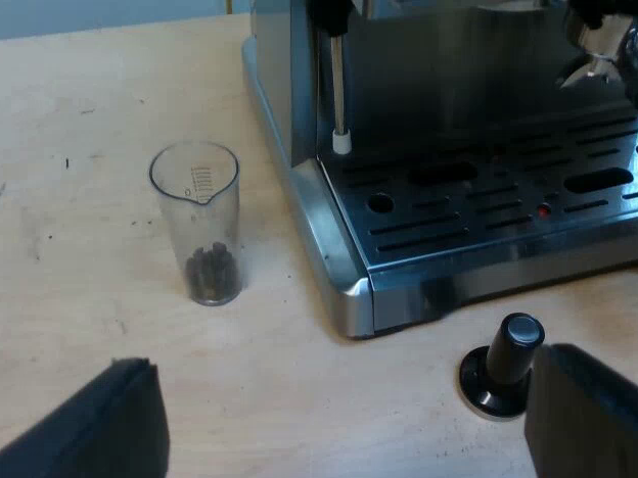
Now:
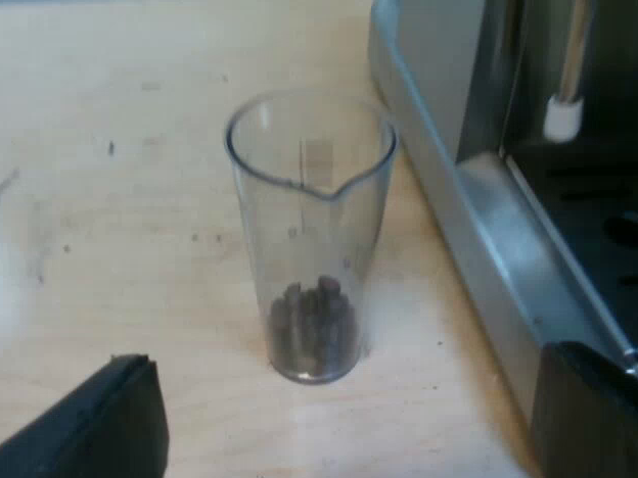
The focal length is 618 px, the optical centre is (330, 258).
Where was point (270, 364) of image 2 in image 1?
[188, 296]
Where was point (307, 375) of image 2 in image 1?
[211, 301]
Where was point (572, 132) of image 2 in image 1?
[347, 150]
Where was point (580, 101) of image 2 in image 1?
[348, 132]
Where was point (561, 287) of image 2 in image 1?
[341, 239]
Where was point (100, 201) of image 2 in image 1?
[66, 203]
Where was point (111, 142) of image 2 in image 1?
[67, 158]
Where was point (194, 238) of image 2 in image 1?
[134, 223]
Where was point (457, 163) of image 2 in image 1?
[292, 167]
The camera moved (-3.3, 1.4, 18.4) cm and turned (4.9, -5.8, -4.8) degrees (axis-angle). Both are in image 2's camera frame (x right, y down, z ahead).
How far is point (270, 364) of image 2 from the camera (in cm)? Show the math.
Same point in image 1: (188, 296)
Lens distortion: small
Without the rotation = (188, 296) rotated by (-4.9, 5.8, 4.8) degrees = (247, 339)
Parallax in y = 339 - 364 = -25 px
Pixels from centre = 339 - 258 = 81 px
Depth = (focal length * move down - pixels from centre * move ahead) / parallax = (618 * 1.4 - 81 * 18.4) / (-25) = (865.2 - 1490.4) / (-25) = -625.2 / (-25) = 25.0 cm
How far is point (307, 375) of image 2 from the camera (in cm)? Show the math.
Same point in image 1: (211, 301)
Lens distortion: small
Without the rotation = (211, 301) rotated by (-4.9, 5.8, 4.8) degrees = (269, 346)
Parallax in x = 269 - 307 = -38 px
Pixels from centre = 269 - 330 = -61 px
Depth = (focal length * move right - pixels from centre * move ahead) / parallax = (618 * (-3.3) - (-61) * 18.4) / (-38) = (-2039.4 - (-1122.4)) / (-38) = -917 / (-38) = 24.1 cm
